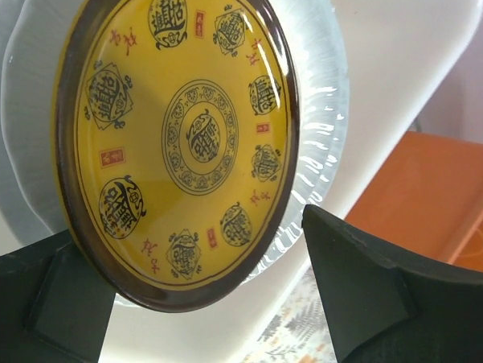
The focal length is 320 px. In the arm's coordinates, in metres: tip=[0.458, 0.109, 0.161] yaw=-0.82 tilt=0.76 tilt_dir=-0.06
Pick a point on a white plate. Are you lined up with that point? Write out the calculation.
White plate: at (5, 6)
Going straight down, the gripper lands at: (216, 210)
Error right in the picture ≈ -0.066 m
Error up in the picture ≈ 0.085 m
Picture right, in the arm's axes = (cos(yaw), sin(yaw)) = (cos(-0.82), sin(-0.82)) = (0.682, -0.731)
Picture up, in the arm's axes = (-sin(yaw), cos(yaw)) = (0.731, 0.682)
Move = error right × picture right + error up × picture up = -0.066 × (0.682, -0.731) + 0.085 × (0.731, 0.682) = (0.017, 0.106) m
New position = tip + move = (0.458, 0.109) + (0.017, 0.106) = (0.475, 0.215) m
Length of the move = √(0.017² + 0.106²) = 0.107 m
Lined up (within 0.02 m)? 0.107 ≥ 0.02, so no
